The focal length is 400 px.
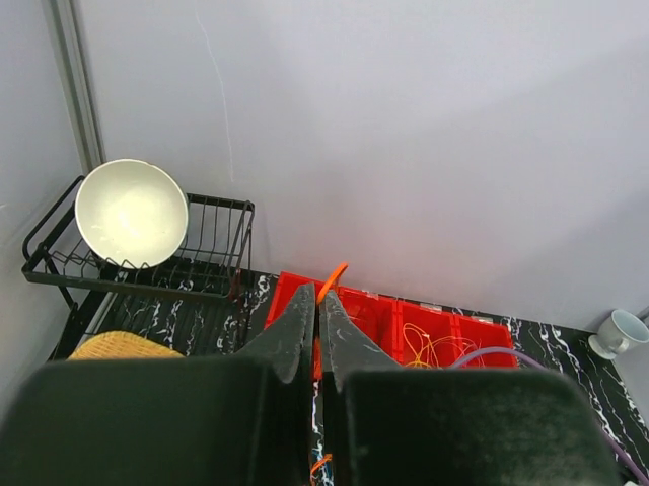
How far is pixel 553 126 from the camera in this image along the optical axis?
60.7 centimetres

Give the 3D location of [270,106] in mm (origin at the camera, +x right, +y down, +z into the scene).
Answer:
(-85, -215, 604)

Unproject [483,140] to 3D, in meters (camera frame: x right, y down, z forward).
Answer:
(0.251, -0.170, 0.627)

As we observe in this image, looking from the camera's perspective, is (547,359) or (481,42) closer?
(481,42)

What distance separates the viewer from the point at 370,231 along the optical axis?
77.2cm

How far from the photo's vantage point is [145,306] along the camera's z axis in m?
0.75

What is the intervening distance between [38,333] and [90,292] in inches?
4.53

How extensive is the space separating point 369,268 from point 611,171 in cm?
46.6

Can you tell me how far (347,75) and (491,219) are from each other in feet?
1.25

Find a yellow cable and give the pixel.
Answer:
[436, 343]

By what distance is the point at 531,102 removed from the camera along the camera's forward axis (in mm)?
584

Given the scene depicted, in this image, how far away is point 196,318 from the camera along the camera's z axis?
75.6cm

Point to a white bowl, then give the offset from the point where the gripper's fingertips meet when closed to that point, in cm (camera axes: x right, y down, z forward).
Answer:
(132, 213), offset (-28.0, -6.8, 42.4)

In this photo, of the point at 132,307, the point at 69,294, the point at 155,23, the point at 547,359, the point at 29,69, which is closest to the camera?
the point at 29,69

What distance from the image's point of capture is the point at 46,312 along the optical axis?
60.6cm

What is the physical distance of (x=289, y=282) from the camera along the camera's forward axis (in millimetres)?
784

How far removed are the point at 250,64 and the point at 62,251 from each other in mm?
392

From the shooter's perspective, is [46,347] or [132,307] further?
[132,307]

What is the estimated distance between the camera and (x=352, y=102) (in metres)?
0.59
